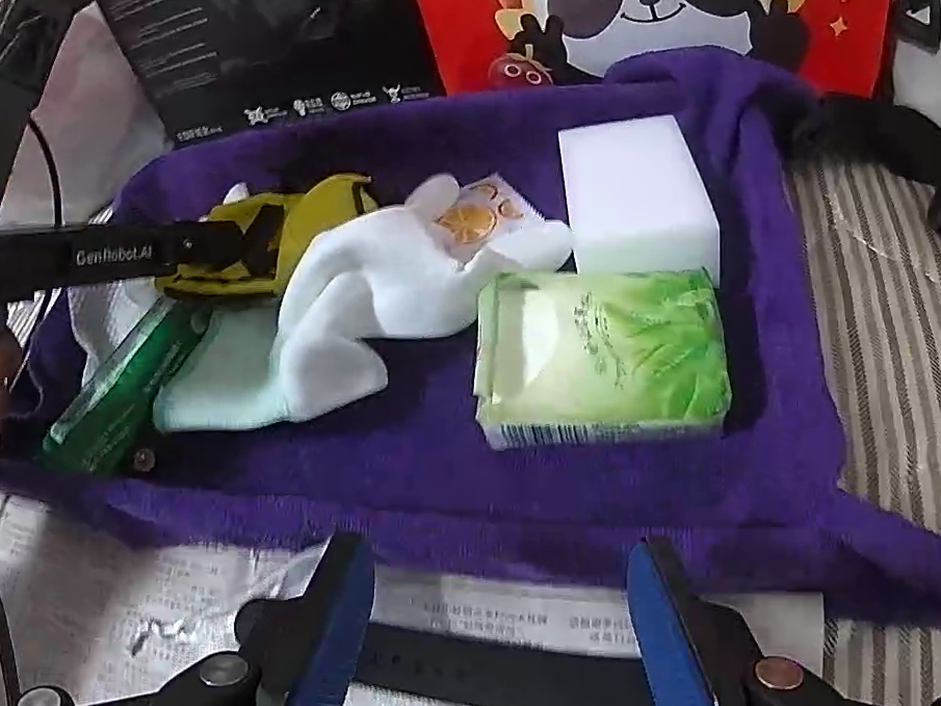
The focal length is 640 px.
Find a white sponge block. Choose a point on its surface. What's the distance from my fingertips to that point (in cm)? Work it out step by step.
Where the fingertips would meet: pixel (506, 561), depth ≈ 12.9 cm
White sponge block: pixel (641, 211), depth ≈ 20.7 cm
Forward = object depth − fingertip depth = 20.7 − 12.9 = 7.8 cm
Right of the fingertips ≈ 4.6 cm
Down from the fingertips ≈ -9.5 cm
Straight-line distance = √(forward² + right² + down²) = √(7.8² + 4.6² + (-9.5)²) = 13.1 cm
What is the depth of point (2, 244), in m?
0.142
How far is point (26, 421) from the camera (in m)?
0.231
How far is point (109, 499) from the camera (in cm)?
18.9
